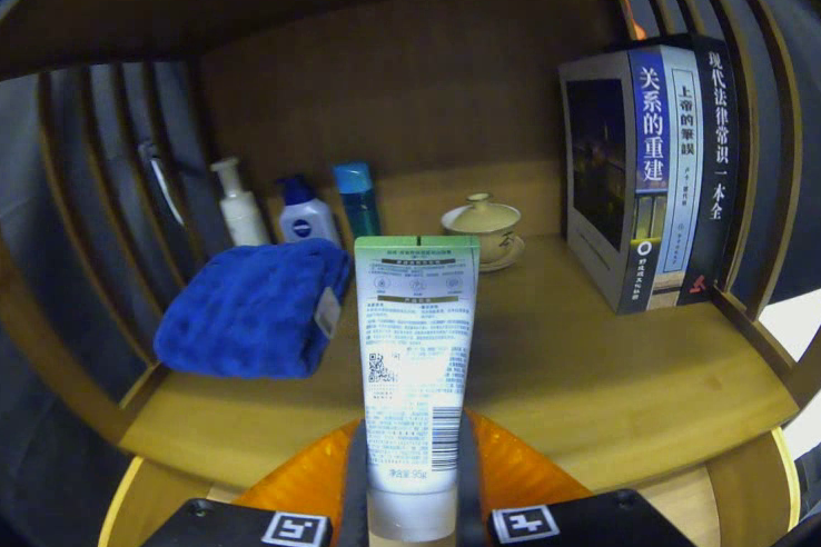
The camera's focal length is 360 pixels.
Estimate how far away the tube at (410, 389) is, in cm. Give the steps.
Physical size ≈ 3.4 cm
Endpoints: (363, 389), (464, 389)
Apparent size = 464 - 363 = 101 px
Depth = focal length · physical size / apparent size = 360 · 3.4 / 101 = 12.1 cm
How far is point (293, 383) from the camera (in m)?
0.275
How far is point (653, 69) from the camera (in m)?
0.169
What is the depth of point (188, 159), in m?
0.355
